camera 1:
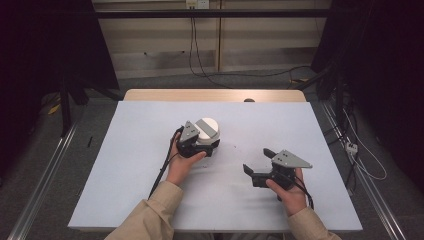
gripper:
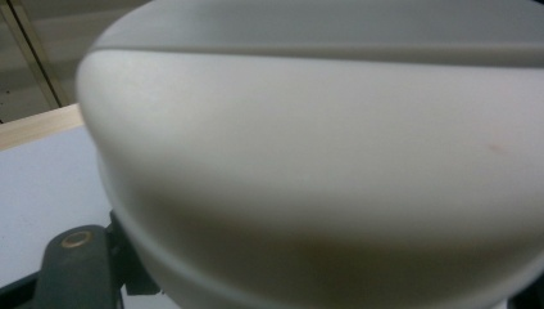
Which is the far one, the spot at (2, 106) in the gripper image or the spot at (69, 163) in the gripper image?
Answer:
the spot at (2, 106) in the gripper image
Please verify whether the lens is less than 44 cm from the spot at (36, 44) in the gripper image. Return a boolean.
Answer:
false
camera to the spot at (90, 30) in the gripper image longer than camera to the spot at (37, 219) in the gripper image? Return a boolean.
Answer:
true
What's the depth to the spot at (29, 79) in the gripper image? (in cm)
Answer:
about 105 cm
